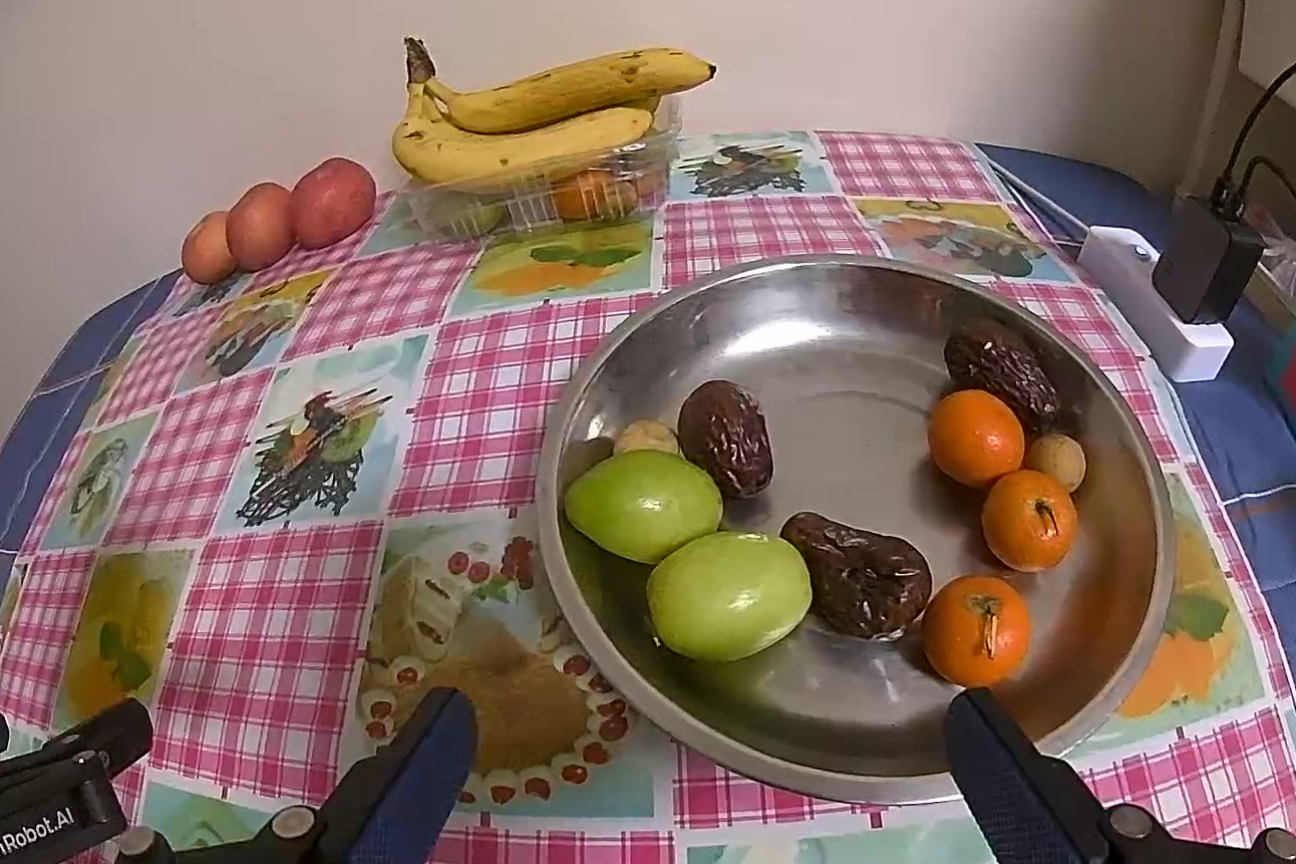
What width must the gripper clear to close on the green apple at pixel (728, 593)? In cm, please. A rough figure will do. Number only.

5

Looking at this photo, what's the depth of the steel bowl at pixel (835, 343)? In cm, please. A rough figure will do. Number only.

28

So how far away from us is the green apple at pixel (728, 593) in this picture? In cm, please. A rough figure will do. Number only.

18

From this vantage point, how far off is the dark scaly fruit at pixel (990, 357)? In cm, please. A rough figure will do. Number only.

23

